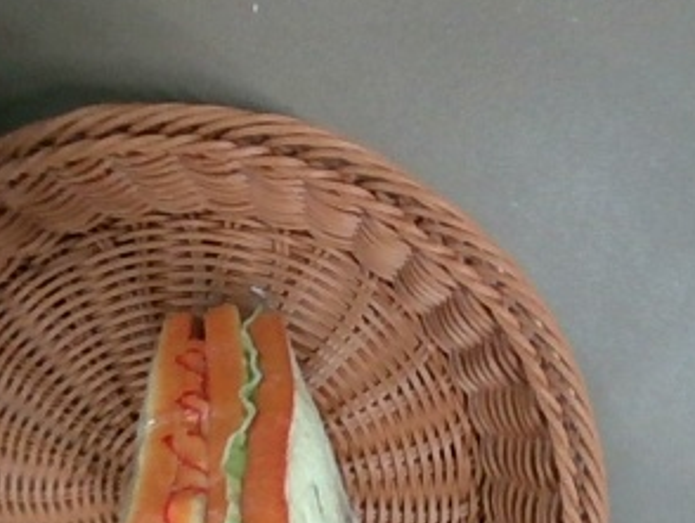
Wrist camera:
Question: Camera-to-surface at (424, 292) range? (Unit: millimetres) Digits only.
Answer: 326

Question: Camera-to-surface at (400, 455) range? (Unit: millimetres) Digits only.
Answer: 346

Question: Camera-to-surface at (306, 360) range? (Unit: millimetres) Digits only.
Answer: 344

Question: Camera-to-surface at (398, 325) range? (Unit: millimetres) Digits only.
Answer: 345

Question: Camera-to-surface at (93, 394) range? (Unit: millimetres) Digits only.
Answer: 343

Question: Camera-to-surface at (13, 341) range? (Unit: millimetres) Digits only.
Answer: 345

